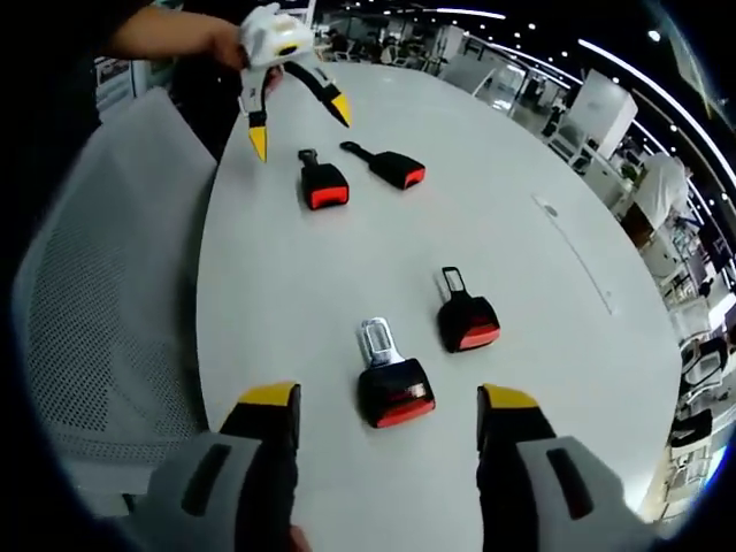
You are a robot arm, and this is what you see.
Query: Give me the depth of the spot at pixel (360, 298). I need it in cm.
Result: ~22.6 cm
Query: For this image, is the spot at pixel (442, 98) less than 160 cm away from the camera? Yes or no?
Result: Yes
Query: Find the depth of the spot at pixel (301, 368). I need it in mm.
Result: ~182 mm
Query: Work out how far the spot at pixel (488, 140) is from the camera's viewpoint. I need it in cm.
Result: ~54.5 cm
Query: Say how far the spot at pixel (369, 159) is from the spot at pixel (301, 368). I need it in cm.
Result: ~31.6 cm
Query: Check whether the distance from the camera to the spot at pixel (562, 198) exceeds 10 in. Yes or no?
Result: Yes
